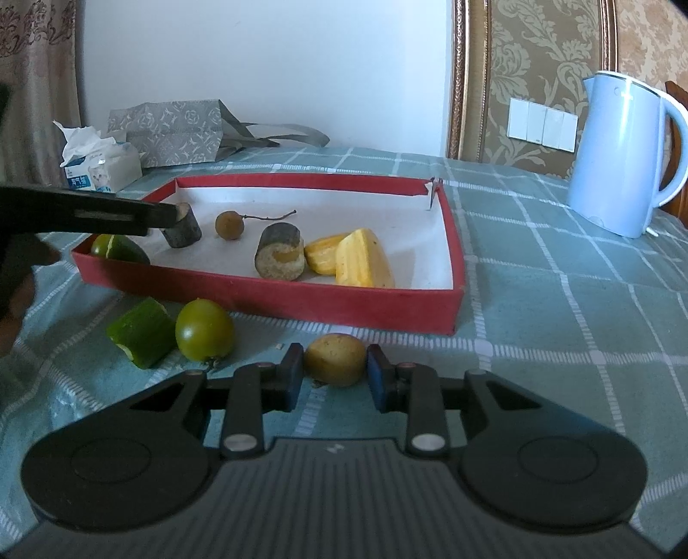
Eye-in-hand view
Question: Could you estimate how far the point at [353, 44] is from the camera in mm? Format: JSON
Answer: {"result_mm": 616}

Question: What distance separates the point at [70, 212] from the camera in mm? Format: JSON
Answer: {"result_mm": 129}

Question: camera to the point at [473, 121] longer than camera to the point at [117, 354]? Format: JSON
Answer: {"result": true}

Question: Can you tell if the point at [462, 70] is closer to the camera than the point at [443, 366]? Format: JSON
Answer: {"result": false}

